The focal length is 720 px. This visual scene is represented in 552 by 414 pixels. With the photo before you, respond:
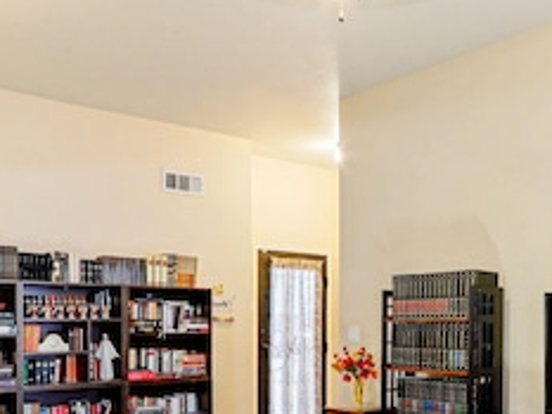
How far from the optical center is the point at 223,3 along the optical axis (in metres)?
4.17

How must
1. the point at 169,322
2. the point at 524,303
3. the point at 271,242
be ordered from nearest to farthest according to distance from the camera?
1. the point at 524,303
2. the point at 169,322
3. the point at 271,242

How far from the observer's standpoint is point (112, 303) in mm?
5833

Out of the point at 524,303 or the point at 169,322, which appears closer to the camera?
the point at 524,303

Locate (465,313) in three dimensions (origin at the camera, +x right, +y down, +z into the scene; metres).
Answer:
(1.12, 0.63, 4.11)

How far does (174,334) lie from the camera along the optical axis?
6.06 metres

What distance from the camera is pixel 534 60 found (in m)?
4.29

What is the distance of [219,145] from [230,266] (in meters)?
1.10

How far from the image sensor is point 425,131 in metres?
5.00

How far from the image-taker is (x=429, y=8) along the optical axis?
13.4 feet

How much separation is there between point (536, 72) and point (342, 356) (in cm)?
234

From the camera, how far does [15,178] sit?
18.9ft

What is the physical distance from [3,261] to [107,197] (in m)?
1.08

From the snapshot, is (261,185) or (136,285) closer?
(136,285)

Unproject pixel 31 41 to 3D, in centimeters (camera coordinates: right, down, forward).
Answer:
(-147, -99, 482)

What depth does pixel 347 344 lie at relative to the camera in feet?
17.6

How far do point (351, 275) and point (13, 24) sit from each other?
2.78 meters

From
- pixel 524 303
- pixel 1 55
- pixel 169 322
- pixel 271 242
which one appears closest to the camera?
pixel 524 303

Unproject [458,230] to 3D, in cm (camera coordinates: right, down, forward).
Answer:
(121, 16, 466)

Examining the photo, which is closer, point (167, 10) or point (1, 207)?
point (167, 10)

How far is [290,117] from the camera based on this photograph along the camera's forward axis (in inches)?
245

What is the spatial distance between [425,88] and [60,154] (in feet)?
9.47

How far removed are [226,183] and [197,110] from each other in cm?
90
